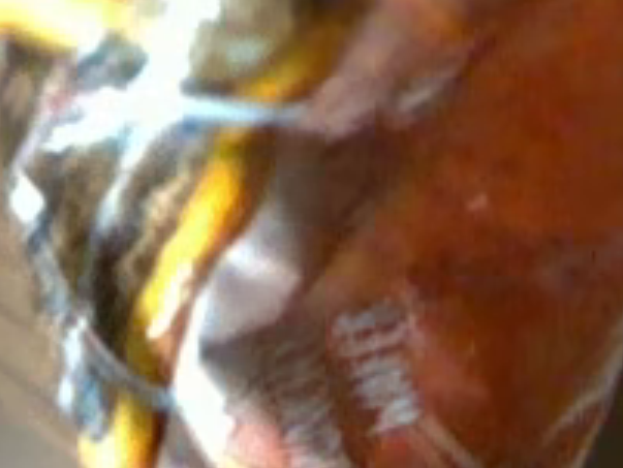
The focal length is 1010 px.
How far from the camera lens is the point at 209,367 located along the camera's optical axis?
0.072 metres

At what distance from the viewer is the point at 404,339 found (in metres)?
0.067

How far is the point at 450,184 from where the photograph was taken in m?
0.070

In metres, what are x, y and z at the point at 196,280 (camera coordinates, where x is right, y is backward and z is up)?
(-0.008, -0.074, -0.003)

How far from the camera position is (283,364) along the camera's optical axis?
69 millimetres

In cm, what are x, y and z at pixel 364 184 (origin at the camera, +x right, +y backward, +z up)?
(0.4, -7.1, 0.4)

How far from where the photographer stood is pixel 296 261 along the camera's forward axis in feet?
0.231

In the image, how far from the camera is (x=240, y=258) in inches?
2.85

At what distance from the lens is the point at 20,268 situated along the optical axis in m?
0.197

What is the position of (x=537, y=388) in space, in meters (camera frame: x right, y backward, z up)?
(0.015, -0.067, -0.010)

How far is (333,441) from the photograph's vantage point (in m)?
0.068

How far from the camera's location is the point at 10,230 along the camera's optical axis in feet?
0.636
